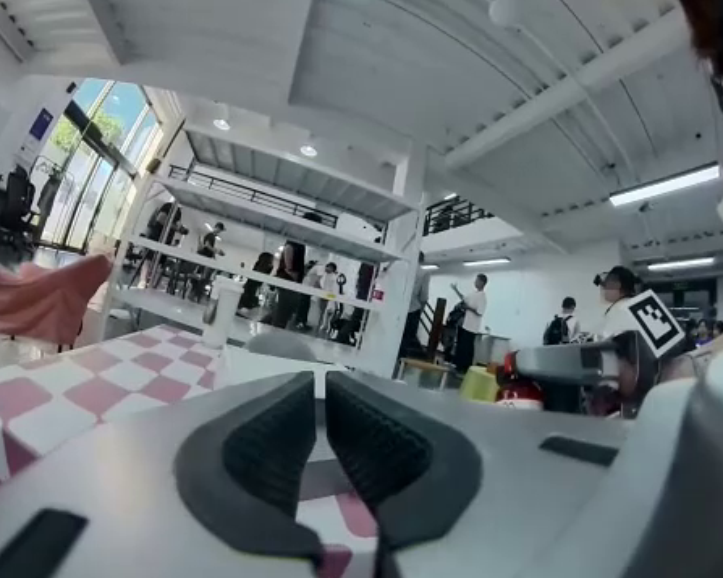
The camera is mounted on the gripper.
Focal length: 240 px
- what depth is the point at 382,135 at
- Approximately 2.33 m
- Who's closer to the camera, the point at 291,138 or the point at 225,46?
- The point at 225,46
- how much further back is the point at 170,120 compared to the point at 392,235
- Approximately 2.18 m
- What's the distance from my viewpoint to the point at 109,127?
- Approximately 2.74 m
- What's the z-distance of the point at 109,141 from the camera?
- Approximately 2.94 m
- what is distance between the point at 109,127 and the point at 382,135
- Approximately 5.75 m
